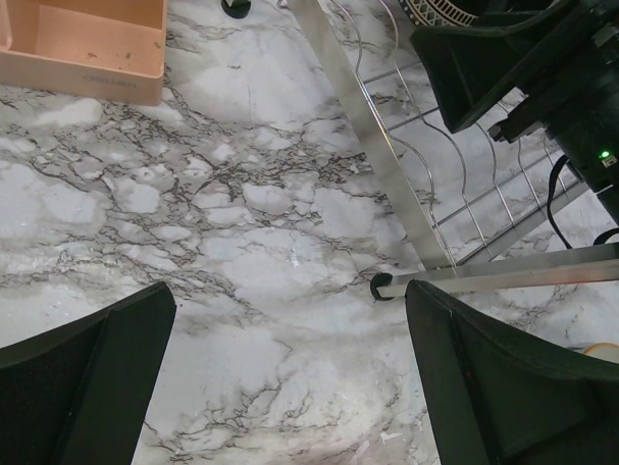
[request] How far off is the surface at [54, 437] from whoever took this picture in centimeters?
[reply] 7.8 centimeters.
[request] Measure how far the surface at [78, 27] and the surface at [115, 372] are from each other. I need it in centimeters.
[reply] 28.1 centimeters.
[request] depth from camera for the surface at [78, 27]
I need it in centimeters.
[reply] 28.3 centimeters.
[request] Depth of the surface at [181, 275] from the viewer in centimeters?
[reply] 28.2 centimeters.
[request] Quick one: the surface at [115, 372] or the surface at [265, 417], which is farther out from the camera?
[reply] The surface at [265, 417].
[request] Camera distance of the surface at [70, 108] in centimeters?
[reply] 27.2 centimeters.
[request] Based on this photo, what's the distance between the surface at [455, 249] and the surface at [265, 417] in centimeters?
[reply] 22.3 centimeters.
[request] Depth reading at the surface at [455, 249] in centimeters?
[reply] 37.3 centimeters.
